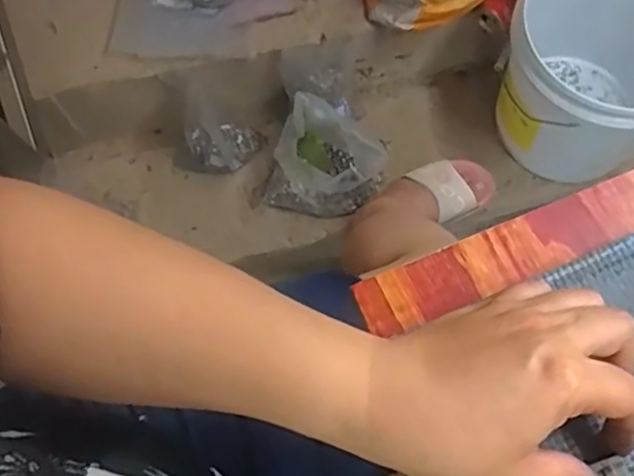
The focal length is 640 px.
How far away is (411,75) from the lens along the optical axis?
44.81 inches

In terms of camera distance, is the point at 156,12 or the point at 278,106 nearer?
the point at 156,12

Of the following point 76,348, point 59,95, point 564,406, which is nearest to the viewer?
point 564,406

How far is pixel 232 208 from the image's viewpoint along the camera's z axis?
3.543ft

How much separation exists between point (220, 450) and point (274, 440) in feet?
0.120

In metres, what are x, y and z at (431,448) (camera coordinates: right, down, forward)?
(0.045, 0.082, 0.250)

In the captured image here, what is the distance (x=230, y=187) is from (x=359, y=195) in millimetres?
228

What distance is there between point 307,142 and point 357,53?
0.165 metres

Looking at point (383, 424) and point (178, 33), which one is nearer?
point (383, 424)

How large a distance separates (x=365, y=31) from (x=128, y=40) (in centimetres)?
35.9

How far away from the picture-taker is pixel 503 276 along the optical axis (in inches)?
13.16

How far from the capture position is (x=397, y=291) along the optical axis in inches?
13.19

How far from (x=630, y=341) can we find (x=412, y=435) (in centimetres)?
11.0

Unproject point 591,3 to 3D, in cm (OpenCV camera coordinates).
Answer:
(42.4, -36.2, 95.6)

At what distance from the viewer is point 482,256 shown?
33.8 cm

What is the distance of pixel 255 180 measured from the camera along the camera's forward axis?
1.064 m

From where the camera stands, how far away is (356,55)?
100.6cm

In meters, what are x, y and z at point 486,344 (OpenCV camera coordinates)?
(0.071, 0.044, 0.264)

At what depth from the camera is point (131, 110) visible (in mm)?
1053

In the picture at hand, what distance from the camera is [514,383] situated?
0.249 metres

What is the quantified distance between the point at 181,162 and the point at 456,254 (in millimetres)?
812

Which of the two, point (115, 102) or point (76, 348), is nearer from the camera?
point (76, 348)

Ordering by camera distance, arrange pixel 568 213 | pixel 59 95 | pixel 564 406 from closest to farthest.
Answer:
pixel 564 406 < pixel 568 213 < pixel 59 95
